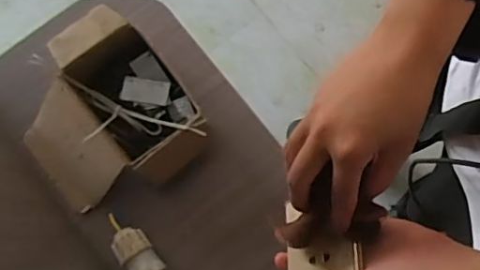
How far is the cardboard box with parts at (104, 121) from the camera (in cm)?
59.2
